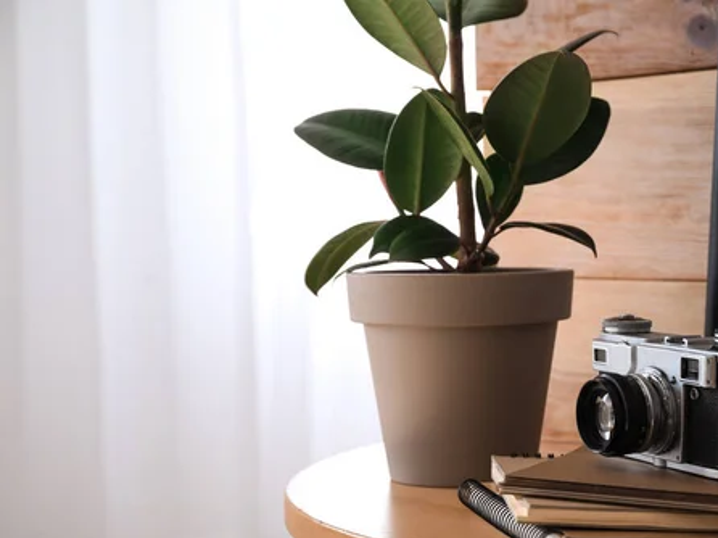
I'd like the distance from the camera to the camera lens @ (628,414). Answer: 107.7 centimetres.
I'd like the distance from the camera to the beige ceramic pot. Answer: 120.1 centimetres.
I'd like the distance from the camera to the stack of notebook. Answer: 101.3 centimetres.
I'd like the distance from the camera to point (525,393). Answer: 122.7 centimetres.
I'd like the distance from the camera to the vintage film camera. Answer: 108.4 centimetres.
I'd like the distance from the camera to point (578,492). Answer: 102.1 centimetres.
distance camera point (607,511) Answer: 100.5 centimetres.
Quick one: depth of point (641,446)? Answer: 108.7 centimetres.
